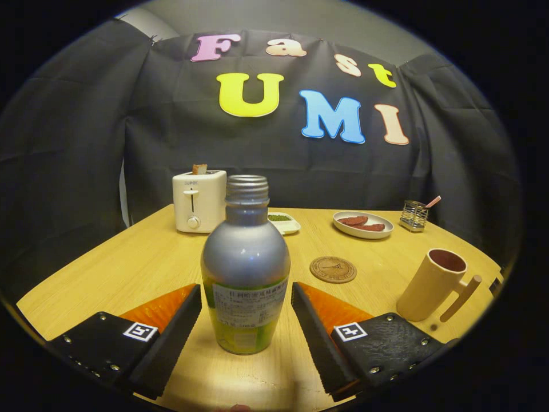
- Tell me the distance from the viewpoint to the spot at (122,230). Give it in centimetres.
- 64.7 cm or so.
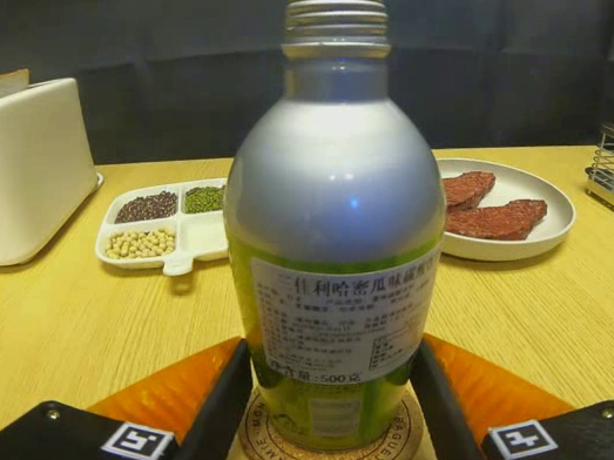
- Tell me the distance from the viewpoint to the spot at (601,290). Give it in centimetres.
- 24.8 cm or so.
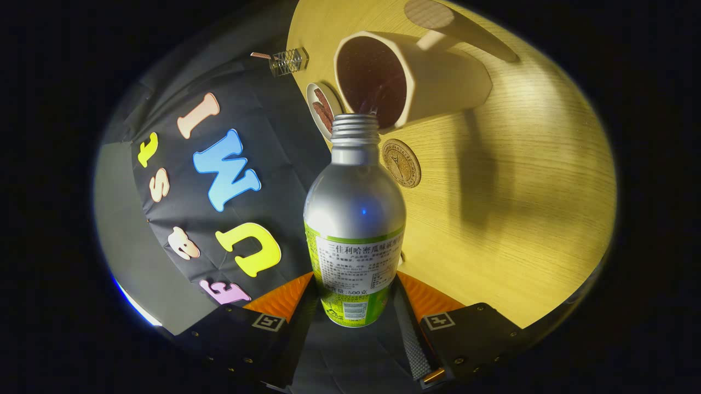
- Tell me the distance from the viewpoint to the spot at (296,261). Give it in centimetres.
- 82.2 cm or so.
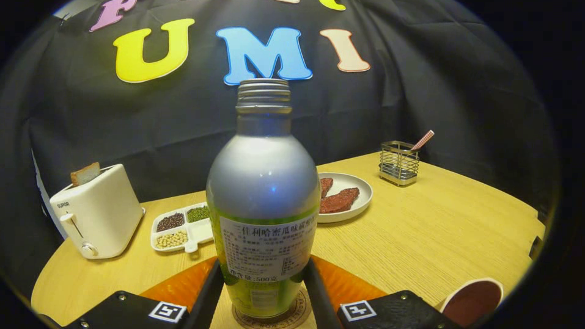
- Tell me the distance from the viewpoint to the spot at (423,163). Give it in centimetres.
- 58.8 cm or so.
